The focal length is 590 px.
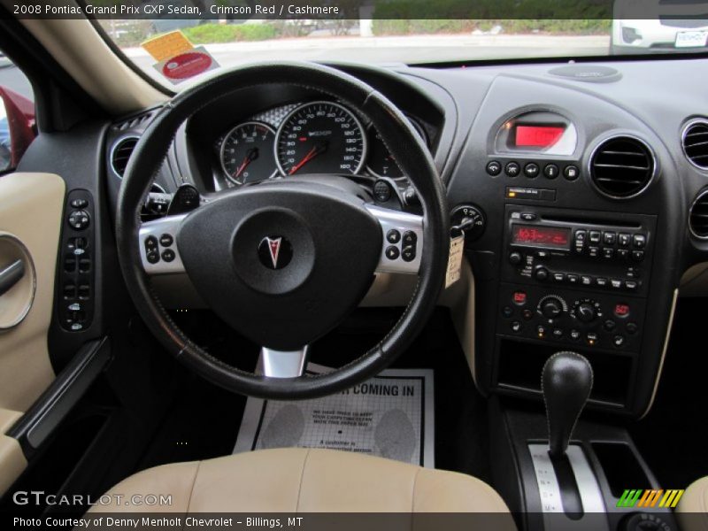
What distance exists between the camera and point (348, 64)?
1.26 m

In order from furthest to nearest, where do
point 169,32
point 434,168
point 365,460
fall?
point 169,32, point 365,460, point 434,168

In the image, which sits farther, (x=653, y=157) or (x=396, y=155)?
(x=653, y=157)

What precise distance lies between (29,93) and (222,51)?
19.4 inches

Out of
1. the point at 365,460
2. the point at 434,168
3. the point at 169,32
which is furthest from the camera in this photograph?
the point at 169,32

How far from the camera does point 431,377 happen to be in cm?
188

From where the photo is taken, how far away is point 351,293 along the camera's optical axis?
3.30 ft

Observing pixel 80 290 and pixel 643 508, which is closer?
pixel 643 508

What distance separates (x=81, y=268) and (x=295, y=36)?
75cm

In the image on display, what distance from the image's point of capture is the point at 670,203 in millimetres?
1168

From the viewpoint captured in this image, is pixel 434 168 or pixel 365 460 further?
pixel 365 460

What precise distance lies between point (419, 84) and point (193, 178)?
57 cm

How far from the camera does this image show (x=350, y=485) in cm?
107

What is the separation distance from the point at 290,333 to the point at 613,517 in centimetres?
72

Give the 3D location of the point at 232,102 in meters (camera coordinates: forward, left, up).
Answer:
(1.36, 0.28, 0.38)

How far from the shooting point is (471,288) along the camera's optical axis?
1393 mm

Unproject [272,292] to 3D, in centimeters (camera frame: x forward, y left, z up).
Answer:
(100, 14, -5)

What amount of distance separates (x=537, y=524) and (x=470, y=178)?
722mm

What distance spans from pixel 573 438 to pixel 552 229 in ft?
1.61

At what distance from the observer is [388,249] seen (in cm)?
99

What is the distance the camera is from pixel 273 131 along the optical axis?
1.41 metres

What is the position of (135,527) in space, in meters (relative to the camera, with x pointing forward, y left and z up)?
(1.03, 0.38, -0.46)

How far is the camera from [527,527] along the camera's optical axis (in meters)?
1.17
